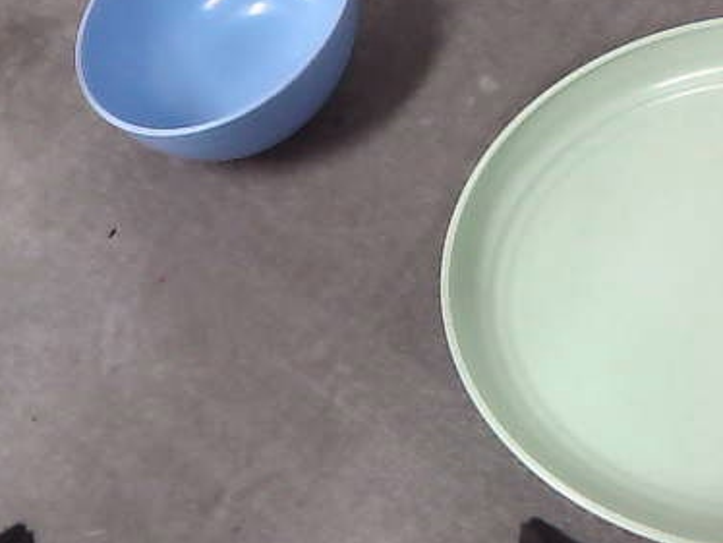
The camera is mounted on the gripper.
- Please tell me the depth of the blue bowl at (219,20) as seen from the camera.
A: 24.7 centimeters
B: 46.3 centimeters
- B
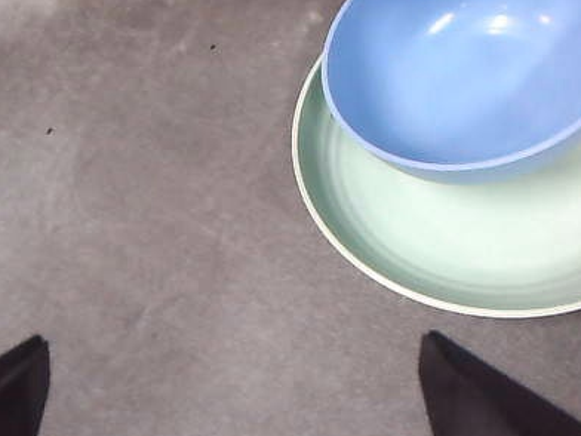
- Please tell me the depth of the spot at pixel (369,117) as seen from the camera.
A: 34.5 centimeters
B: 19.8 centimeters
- A
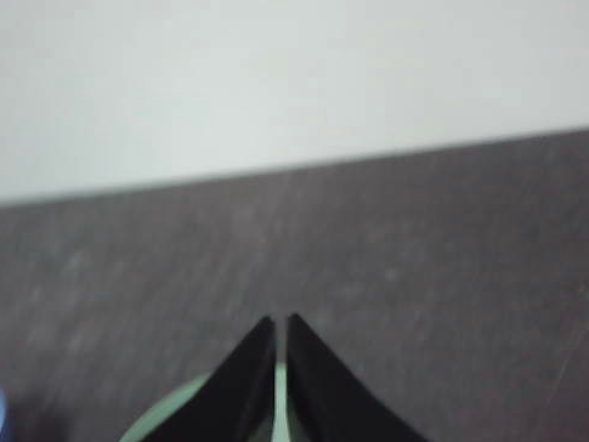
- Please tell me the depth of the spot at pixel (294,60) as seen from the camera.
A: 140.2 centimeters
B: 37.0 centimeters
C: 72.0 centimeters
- C
